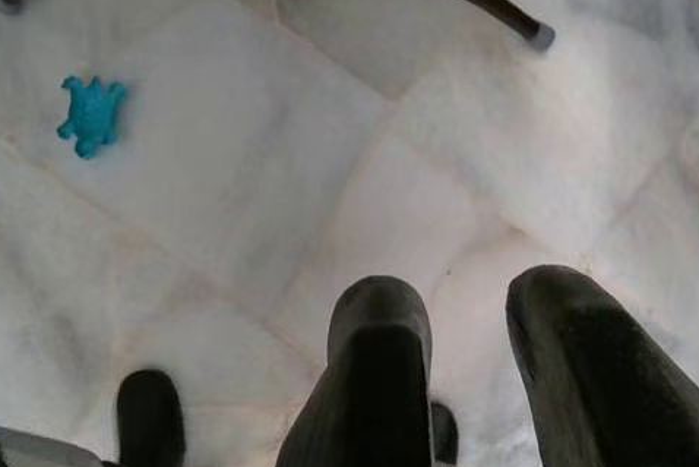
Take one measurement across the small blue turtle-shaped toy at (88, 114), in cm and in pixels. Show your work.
Real span ≈ 9.1 cm
Opposite edges: (80, 156), (96, 77)
Span in the image = sqrt((96 - 80)^2 + (156 - 77)^2) = 81 px
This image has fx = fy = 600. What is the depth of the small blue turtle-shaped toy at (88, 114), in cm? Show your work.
Depth = focal length * real span / span in the image = 600 * 9.1 / 81 = 67.4 cm
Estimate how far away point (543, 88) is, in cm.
67.4
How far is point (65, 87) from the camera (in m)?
0.669
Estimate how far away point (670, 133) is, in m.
0.669
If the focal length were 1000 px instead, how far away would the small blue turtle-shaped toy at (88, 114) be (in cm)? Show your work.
Depth = focal length * real span / span in the image = 1000 * 9.1 / 81 = 112.3 cm
